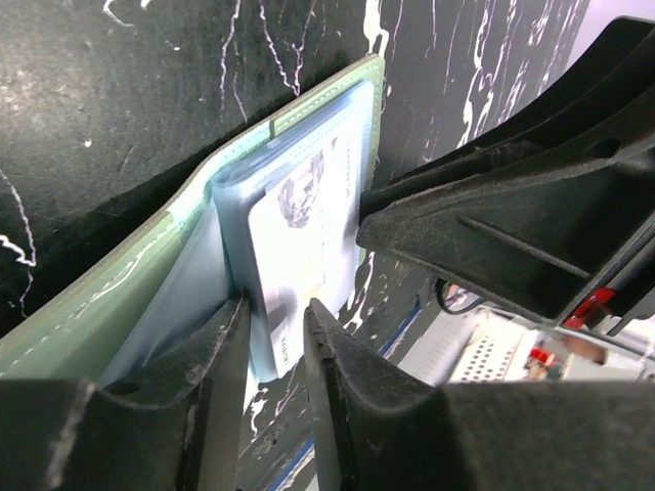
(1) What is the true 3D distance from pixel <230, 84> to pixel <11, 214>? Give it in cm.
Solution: 6.0 cm
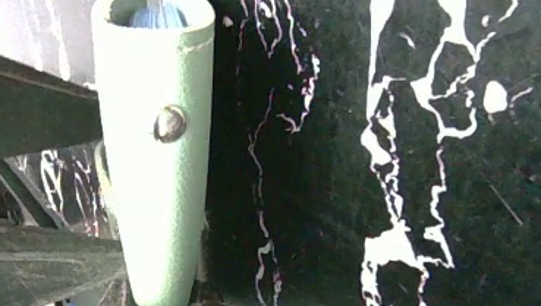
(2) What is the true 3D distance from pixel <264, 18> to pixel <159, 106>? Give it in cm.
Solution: 4.8 cm
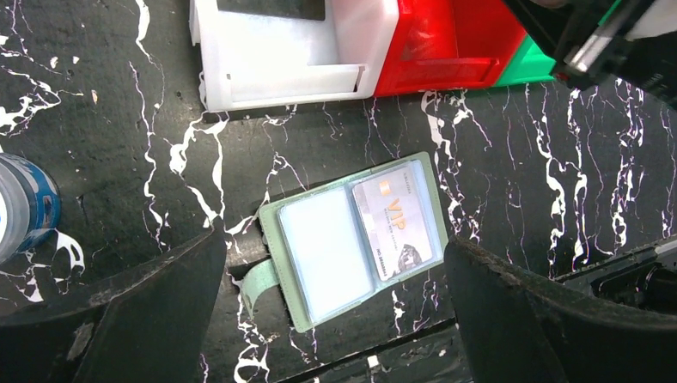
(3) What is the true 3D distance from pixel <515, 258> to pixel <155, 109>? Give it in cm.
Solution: 35.9 cm
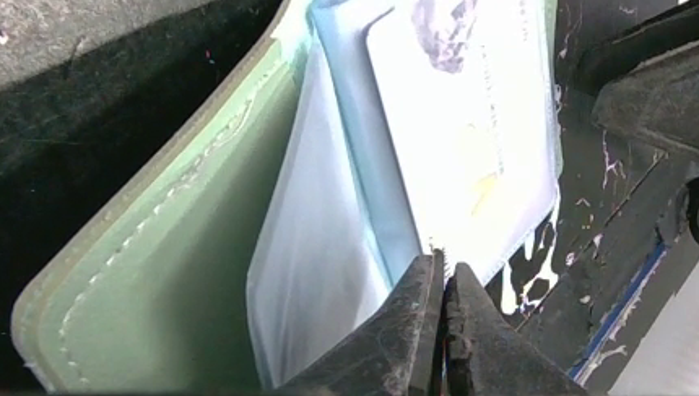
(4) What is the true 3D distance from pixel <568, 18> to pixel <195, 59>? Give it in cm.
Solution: 13.5 cm
